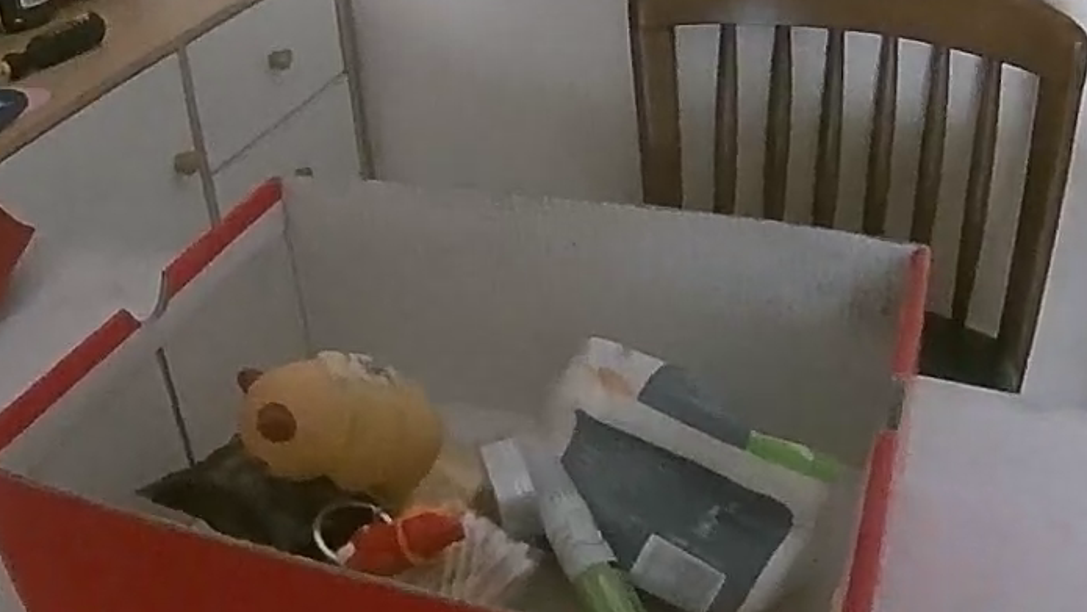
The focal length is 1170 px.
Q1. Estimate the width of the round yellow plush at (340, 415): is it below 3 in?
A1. yep

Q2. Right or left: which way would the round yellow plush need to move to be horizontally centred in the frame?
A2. right

